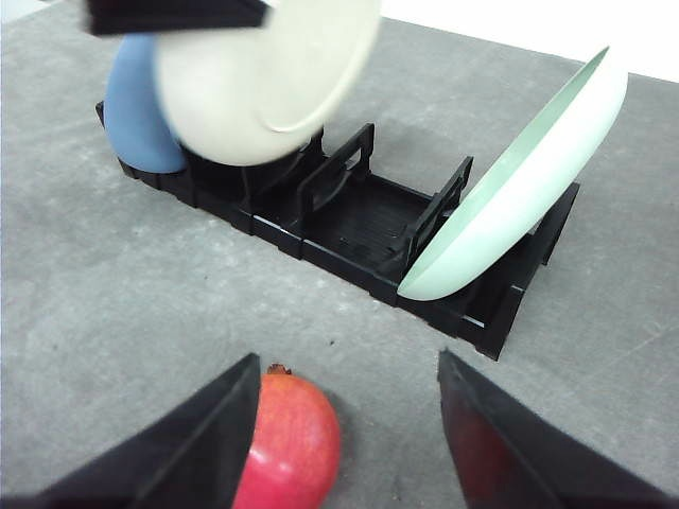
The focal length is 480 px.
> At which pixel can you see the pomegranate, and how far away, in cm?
(288, 439), 23.8 cm
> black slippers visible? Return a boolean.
false
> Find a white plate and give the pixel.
(266, 86)
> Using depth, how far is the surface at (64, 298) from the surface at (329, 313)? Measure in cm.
21.4 cm
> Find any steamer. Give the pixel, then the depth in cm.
No steamer in view, so I can't say.
